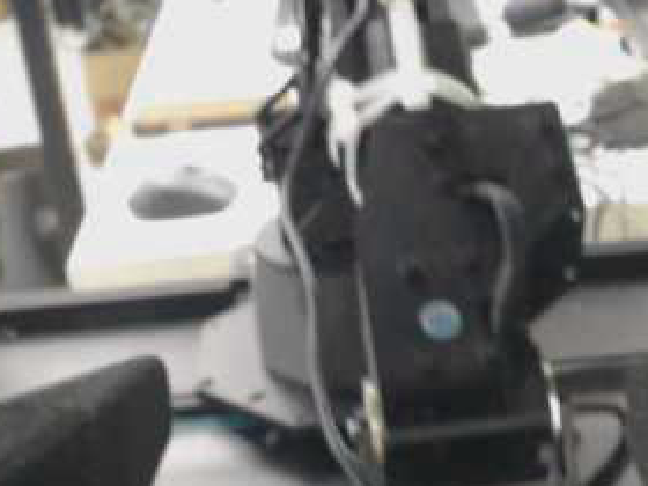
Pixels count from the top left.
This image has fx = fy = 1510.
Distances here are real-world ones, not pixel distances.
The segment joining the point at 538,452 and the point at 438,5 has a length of 0.16 m.
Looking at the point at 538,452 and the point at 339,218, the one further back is the point at 339,218.
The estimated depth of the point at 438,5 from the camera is 0.51 m.
